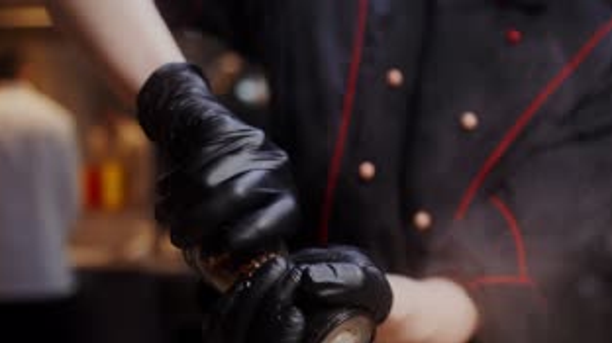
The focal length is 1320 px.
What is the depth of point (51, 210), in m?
4.344
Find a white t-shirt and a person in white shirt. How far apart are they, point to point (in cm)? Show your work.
White t-shirt: at (12, 191), depth ≈ 425.8 cm
Person in white shirt: at (18, 263), depth ≈ 429.5 cm
Offset across the image ≈ 23.4 cm
Depth offset = 429.5 − 425.8 = 3.7 cm
Distance = √(offset across the image² + depth offset²) = √(23.4² + 3.7²) = 23.7 cm
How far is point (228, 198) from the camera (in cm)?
121.2
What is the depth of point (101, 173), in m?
5.659
